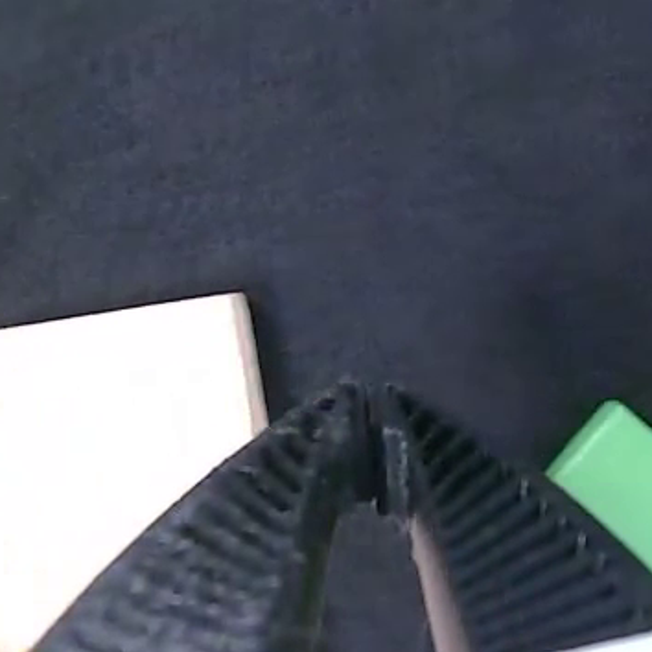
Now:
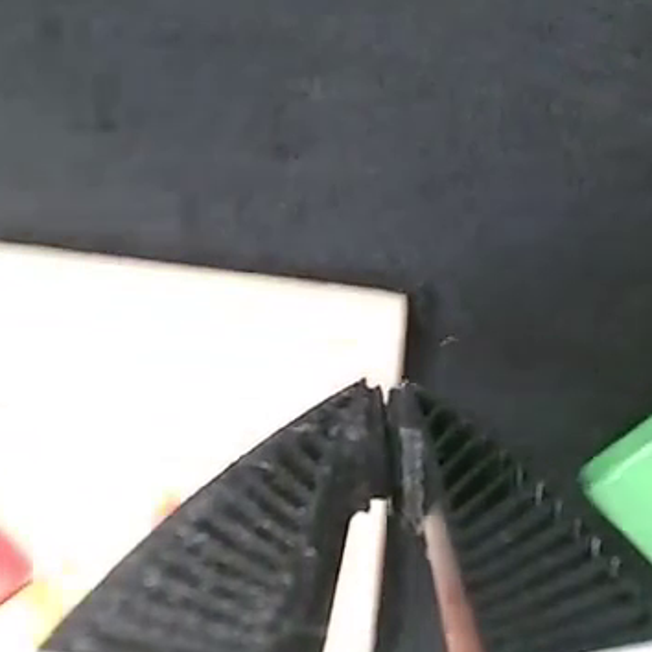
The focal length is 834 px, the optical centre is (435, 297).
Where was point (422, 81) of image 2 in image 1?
[282, 235]
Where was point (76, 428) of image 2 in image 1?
[44, 581]
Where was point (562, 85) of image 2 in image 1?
[394, 216]
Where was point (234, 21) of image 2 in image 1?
[127, 217]
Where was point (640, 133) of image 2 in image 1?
[466, 242]
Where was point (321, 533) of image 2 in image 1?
on the gripper
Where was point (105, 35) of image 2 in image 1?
[29, 248]
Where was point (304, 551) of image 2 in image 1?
on the gripper
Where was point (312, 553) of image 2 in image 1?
on the gripper
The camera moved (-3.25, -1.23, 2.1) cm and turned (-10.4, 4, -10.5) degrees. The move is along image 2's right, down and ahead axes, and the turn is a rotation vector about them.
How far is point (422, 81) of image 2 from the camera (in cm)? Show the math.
In image 1: (282, 235)
Lens distortion: small
Without the rotation = (282, 235) rotated by (10.4, -4, 10.5) degrees = (244, 43)
Disparity in x = 244 - 422 = -178 px
Pixels from centre = 244 - 435 = -191 px
Depth = (focal length · move right - pixels from centre · move ahead) / disparity = (834 · (-3.25) - (-191) · 2.1) / (-178) = (-2710.5 - (-401.1)) / (-178) = -2309.4 / (-178) = 13.0 cm
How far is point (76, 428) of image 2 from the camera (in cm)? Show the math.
In image 1: (44, 581)
Lens distortion: small
Without the rotation = (44, 581) rotated by (10.4, -4, 10.5) degrees = (-45, 348)
Disparity in x = -45 - 76 = -121 px
Pixels from centre = -45 - 435 = -480 px
Depth = (focal length · move right - pixels from centre · move ahead) / disparity = (834 · (-3.25) - (-480) · 2.1) / (-121) = (-2710.5 - (-1008)) / (-121) = -1702.5 / (-121) = 14.1 cm
